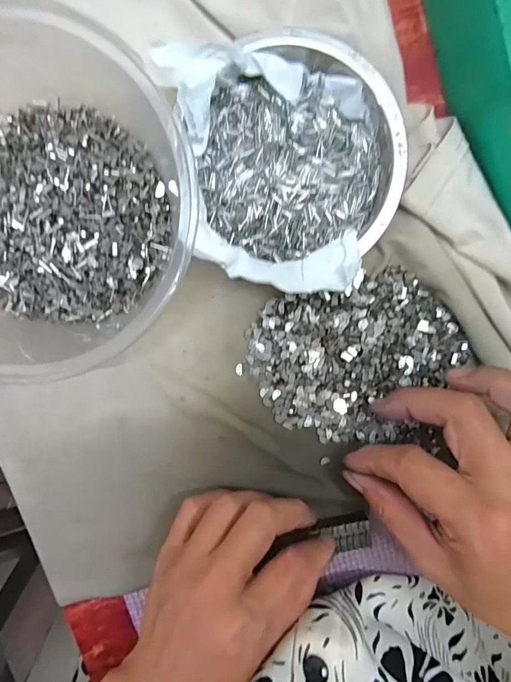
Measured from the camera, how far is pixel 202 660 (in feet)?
0.602

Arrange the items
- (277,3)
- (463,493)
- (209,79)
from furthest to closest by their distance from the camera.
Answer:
(277,3), (209,79), (463,493)

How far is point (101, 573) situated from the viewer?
25.0 cm

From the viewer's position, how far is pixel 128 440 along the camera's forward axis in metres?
0.241

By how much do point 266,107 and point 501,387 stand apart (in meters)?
0.184

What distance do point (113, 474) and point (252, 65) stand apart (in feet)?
0.766

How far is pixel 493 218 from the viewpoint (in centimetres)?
21.7

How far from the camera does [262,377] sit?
0.793 ft

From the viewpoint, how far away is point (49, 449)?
238mm

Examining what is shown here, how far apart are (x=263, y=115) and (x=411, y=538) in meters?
0.233

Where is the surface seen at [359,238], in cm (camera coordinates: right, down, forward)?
(5.5, -5.4, 21.9)

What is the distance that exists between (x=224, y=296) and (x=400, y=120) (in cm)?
12.8

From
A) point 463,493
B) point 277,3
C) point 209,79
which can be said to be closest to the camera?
point 463,493

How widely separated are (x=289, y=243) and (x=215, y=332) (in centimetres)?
6.6

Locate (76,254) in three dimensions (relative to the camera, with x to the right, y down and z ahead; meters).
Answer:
(-0.087, -0.042, 0.203)

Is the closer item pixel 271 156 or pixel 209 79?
pixel 209 79

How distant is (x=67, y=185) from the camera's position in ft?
0.641

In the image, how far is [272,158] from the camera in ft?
0.756

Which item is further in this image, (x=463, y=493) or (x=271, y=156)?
(x=271, y=156)

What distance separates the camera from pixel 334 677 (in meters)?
0.198

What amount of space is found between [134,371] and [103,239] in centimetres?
7.4

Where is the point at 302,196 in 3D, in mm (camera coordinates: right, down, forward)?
(26, -81, 232)

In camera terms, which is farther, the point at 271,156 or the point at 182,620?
the point at 271,156
